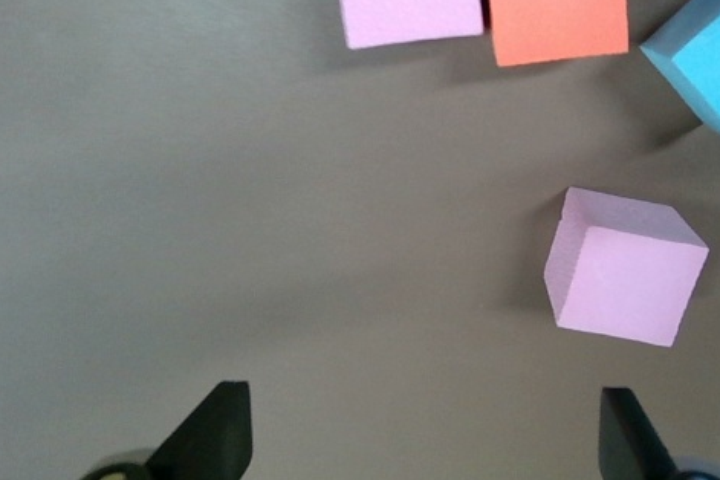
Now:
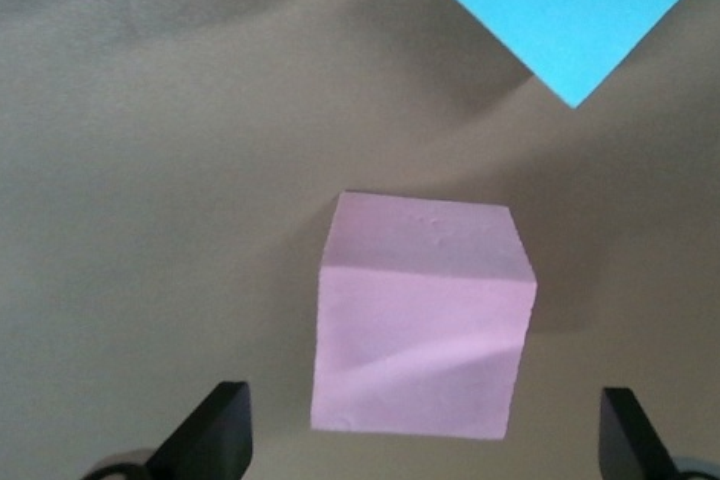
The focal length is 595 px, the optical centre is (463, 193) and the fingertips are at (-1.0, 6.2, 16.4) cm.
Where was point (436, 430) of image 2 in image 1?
[631, 336]
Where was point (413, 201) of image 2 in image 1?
[613, 196]
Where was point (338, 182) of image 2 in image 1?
[567, 180]
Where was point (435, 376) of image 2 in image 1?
[637, 301]
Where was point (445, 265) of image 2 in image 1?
[654, 232]
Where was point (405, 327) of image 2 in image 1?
[626, 267]
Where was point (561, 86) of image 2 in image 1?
out of view
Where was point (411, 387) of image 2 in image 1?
[622, 306]
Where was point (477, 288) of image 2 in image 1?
[674, 247]
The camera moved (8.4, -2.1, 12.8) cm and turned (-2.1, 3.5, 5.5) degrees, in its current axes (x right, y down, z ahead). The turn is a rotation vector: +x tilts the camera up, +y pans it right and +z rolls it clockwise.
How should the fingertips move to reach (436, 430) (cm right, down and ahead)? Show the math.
Same point in image 1: (631, 336)
Lens distortion: small
Corrected for the turn = (631, 336) rotated by (2.1, -3.5, -5.5) degrees = (603, 297)
Parallax in x = 603 - 436 = 167 px
Pixels from centre = 603 - 463 = 140 px
Depth = (focal length * move right - pixels from centre * move ahead) / parallax = (595 * 8.4 - 140 * 12.8) / 167 = (4998 - 1792) / 167 = 3206 / 167 = 19.2 cm
Right of the camera = (x - centre x) * depth / focal length = (436 - 463) * 19.2 / 595 = -0.9 cm
Down from the camera = (y - centre y) * depth / focal length = (430 - 193) * 19.2 / 595 = 7.6 cm
From the fingertips = (right, down, depth) - fingertips = (-0.9, 7.6, 19.2) - (-1.0, 6.2, 16.4) = (0.1, 1.4, 2.8) cm
Between the fingers? no
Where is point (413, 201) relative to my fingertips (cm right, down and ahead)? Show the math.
Same point in image 1: (613, 196)
Lens distortion: small
Corrected for the turn = (613, 196) rotated by (2.1, -3.5, -5.5) degrees = (574, 162)
Parallax in x = 574 - 413 = 161 px
Pixels from centre = 574 - 463 = 111 px
Depth = (focal length * move right - pixels from centre * move ahead) / parallax = (595 * 8.4 - 111 * 12.8) / 161 = (4998 - 1420.8) / 161 = 3577.2 / 161 = 22.2 cm
Right of the camera = (x - centre x) * depth / focal length = (413 - 463) * 22.2 / 595 = -1.9 cm
Down from the camera = (y - centre y) * depth / focal length = (201 - 193) * 22.2 / 595 = 0.3 cm
From the fingertips = (right, down, depth) - fingertips = (-1.9, 0.3, 22.2) - (-1.0, 6.2, 16.4) = (-0.9, -5.9, 5.8) cm
Between the fingers? no
